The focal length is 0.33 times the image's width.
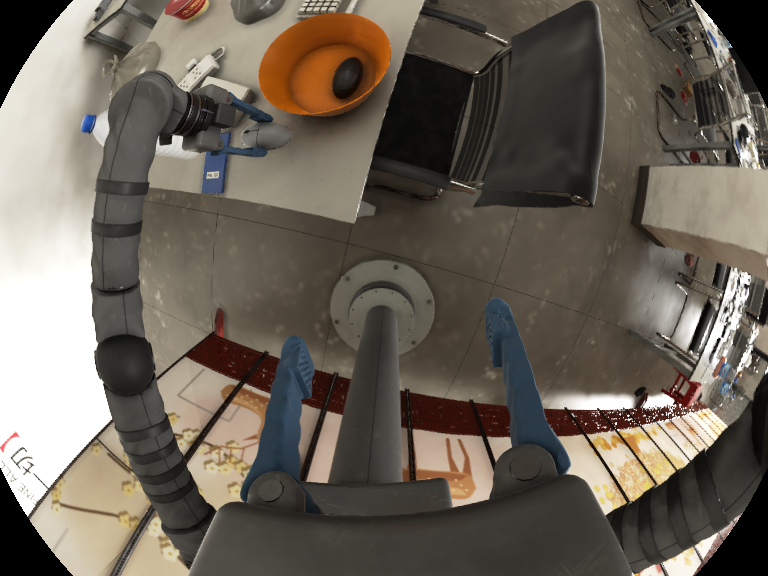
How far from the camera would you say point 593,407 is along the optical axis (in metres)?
1.579

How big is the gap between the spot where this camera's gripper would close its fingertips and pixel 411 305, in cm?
102.7

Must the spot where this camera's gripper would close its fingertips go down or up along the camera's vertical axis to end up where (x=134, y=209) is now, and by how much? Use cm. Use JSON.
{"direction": "up", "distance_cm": 12.5}

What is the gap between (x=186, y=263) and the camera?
1.301 metres

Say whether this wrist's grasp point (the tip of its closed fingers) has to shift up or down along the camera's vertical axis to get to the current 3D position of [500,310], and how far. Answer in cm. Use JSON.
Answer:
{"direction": "up", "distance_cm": 2.1}

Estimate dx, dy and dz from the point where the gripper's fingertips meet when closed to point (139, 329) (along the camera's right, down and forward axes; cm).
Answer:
(-33.1, 2.0, 5.1)

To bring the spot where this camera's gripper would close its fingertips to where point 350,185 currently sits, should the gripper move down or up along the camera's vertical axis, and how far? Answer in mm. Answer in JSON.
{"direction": "up", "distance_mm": 242}

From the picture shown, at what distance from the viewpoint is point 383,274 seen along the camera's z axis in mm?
1242

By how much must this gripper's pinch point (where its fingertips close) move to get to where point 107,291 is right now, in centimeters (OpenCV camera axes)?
(-34.4, -3.0, 0.6)

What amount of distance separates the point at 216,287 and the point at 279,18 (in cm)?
142.8

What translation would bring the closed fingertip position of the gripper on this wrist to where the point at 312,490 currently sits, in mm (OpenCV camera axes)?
(-124, 293, 138)

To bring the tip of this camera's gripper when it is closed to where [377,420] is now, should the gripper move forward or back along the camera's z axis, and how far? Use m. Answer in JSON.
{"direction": "forward", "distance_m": 0.334}

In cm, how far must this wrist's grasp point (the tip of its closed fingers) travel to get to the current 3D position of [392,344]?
72.1

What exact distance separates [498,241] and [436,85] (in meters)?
0.825

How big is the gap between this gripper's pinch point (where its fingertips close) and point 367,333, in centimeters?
77.8

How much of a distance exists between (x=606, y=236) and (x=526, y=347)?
0.903m

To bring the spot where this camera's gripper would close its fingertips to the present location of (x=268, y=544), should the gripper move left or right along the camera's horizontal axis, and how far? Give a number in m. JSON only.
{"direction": "left", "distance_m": 0.034}

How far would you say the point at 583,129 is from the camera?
0.269 metres

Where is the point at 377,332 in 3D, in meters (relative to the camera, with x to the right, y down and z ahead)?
(-0.024, 0.162, 0.919)

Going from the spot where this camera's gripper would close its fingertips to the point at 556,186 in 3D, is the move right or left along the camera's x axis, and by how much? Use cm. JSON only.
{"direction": "right", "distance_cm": 26.8}
